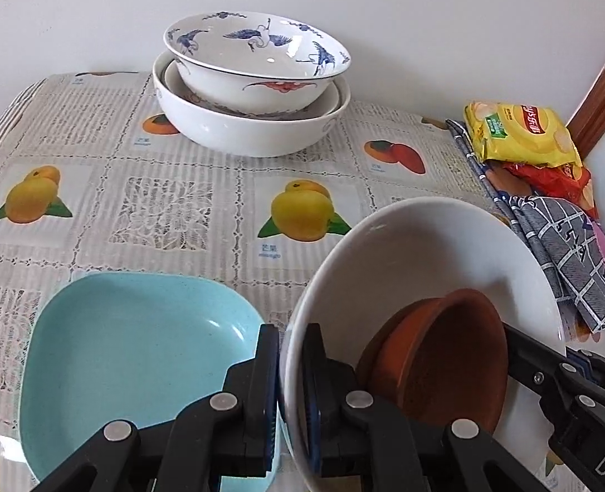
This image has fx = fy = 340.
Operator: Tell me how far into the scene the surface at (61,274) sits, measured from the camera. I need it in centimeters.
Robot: about 20.5 cm
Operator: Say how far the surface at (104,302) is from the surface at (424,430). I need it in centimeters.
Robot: about 19.1 cm
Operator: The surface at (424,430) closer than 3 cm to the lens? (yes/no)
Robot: no
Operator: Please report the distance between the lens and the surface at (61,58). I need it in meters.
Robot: about 0.324 m
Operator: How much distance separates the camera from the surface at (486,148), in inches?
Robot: about 16.3 in
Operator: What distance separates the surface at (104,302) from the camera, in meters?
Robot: about 0.185 m
